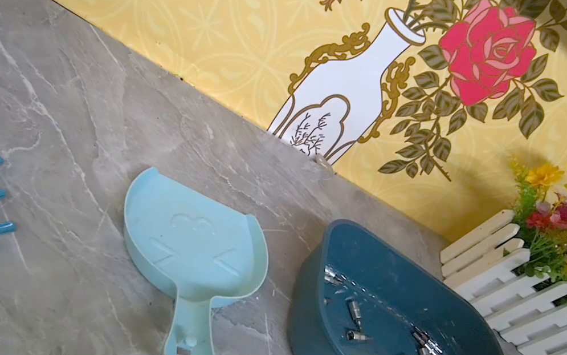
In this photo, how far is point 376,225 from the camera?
23.42 inches

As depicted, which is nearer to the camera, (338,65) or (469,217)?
(338,65)

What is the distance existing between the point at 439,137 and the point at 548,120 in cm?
14.3

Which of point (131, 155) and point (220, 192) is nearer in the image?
point (131, 155)

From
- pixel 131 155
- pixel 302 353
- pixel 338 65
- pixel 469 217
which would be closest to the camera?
pixel 302 353

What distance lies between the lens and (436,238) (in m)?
0.688

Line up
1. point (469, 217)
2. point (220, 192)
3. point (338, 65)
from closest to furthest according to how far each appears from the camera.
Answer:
point (220, 192)
point (338, 65)
point (469, 217)

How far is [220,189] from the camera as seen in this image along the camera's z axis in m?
0.434

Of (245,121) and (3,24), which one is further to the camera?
(245,121)

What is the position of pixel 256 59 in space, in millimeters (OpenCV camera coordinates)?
(-41, -149, 545)

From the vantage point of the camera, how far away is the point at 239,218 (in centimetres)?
41.6

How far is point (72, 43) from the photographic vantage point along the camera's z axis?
436mm

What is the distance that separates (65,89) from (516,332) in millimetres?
676

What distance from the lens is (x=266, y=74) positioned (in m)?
0.557

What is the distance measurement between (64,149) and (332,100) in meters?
0.376

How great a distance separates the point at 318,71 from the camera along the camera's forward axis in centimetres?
55.9

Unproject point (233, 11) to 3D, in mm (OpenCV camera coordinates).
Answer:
(-67, -196, 508)

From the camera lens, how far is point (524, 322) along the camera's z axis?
583mm

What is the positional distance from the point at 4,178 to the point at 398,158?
54.2 centimetres

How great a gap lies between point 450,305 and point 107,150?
16.21 inches

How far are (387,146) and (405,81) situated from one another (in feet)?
0.330

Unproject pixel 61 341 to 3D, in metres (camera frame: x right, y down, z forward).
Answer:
(-0.153, 0.105, 0.236)

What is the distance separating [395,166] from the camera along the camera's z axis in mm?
653
